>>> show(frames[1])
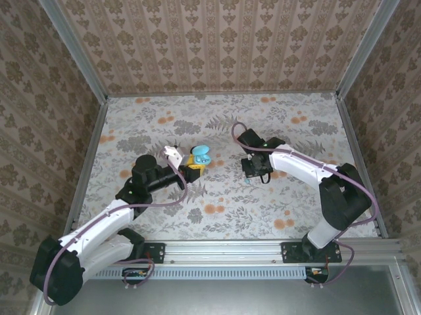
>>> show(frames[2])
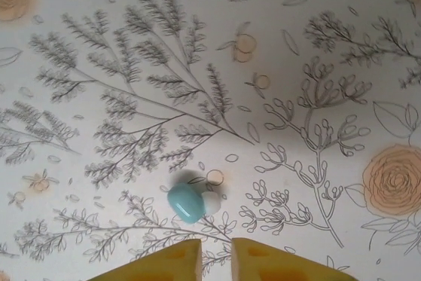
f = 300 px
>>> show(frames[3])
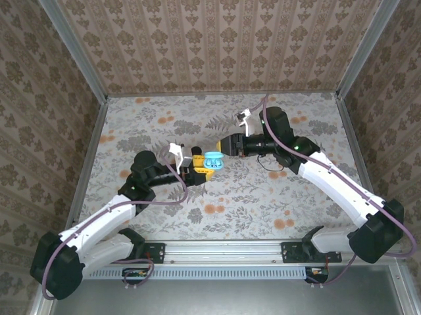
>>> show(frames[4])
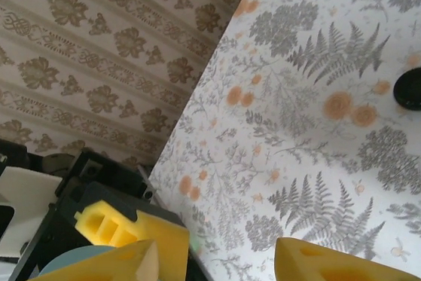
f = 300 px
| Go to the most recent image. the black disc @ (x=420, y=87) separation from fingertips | 31.7 cm |
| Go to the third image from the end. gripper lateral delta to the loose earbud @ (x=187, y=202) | Left 1.4 cm |
